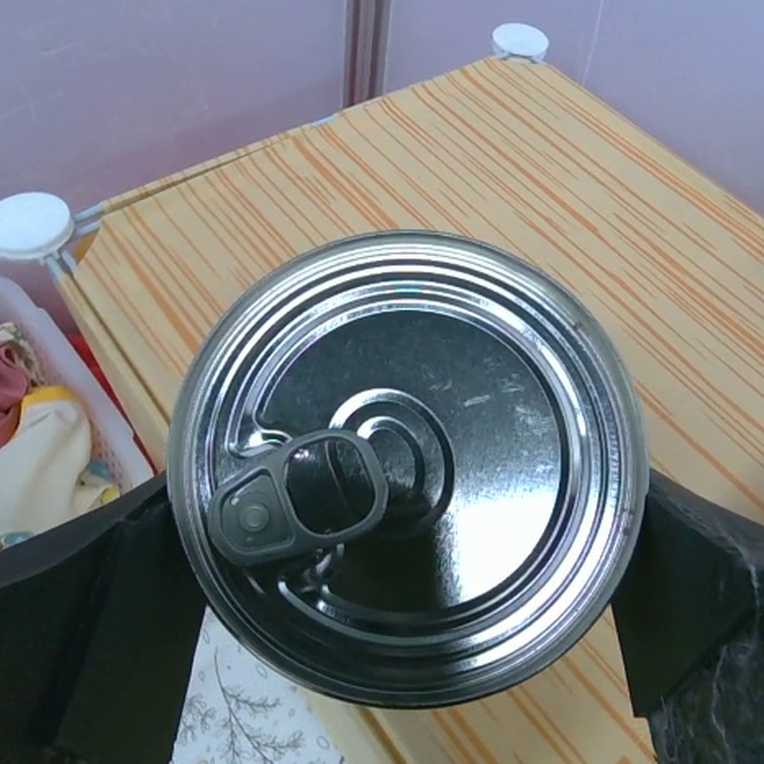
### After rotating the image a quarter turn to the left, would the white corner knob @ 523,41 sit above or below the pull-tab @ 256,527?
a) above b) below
a

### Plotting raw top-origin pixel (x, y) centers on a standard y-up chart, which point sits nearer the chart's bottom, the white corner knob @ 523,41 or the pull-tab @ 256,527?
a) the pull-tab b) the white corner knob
b

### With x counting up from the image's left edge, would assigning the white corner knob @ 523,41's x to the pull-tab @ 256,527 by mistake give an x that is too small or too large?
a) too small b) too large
b

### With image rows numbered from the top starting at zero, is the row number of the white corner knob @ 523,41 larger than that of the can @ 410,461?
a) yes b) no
b

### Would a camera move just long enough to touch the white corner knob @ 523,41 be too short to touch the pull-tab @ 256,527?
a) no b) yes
a

